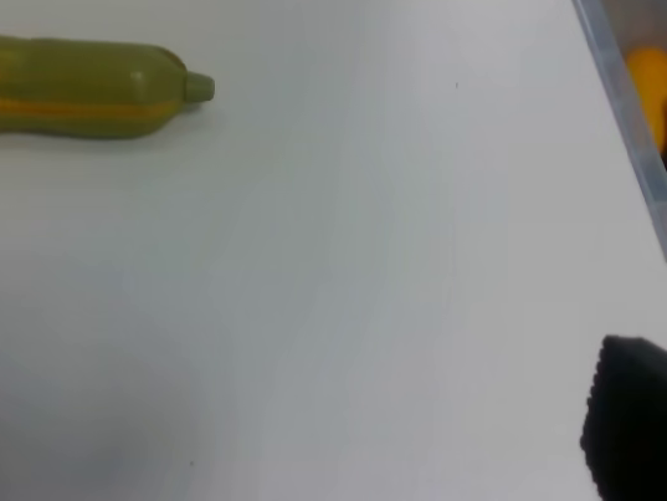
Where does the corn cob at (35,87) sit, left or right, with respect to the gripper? Left
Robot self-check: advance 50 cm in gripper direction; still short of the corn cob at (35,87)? No
